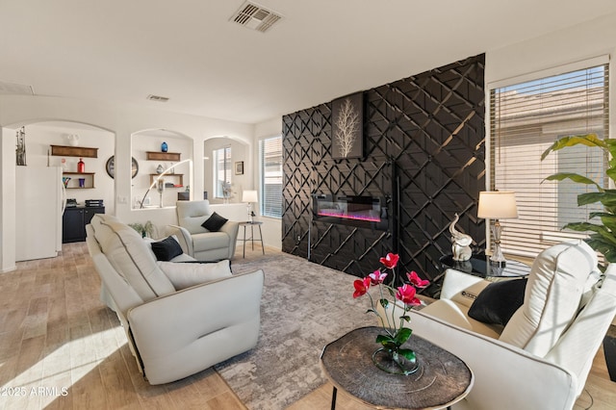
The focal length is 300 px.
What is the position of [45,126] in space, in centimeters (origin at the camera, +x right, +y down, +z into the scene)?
(-619, -185, 702)

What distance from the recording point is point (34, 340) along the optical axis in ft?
8.38

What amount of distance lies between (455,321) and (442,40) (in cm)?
257

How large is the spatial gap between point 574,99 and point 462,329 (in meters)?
2.59

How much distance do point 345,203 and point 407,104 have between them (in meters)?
1.71

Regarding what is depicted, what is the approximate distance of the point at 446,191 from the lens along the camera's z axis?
11.5 feet

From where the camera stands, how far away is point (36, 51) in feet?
10.3

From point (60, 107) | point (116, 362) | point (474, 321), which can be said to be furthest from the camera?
point (60, 107)

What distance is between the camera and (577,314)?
1.32 meters

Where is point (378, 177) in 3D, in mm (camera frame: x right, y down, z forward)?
(1004, -389, 4215)

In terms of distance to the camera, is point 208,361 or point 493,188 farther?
point 493,188

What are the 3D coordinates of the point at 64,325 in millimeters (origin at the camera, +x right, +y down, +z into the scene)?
(-2320, 1148, 2824)

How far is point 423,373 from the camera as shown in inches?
44.8

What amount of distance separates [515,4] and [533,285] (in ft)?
7.50

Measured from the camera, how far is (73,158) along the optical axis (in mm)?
7430

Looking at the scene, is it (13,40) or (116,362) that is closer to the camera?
(116,362)

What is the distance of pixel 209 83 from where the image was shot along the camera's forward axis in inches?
162

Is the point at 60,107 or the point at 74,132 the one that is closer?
the point at 60,107

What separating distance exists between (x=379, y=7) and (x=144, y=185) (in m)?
7.98

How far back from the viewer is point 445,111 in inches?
137

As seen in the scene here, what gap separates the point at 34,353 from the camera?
7.72 ft

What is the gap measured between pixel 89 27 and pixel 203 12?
3.71ft

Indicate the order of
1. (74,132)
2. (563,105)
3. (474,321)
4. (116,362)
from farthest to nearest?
1. (74,132)
2. (563,105)
3. (116,362)
4. (474,321)
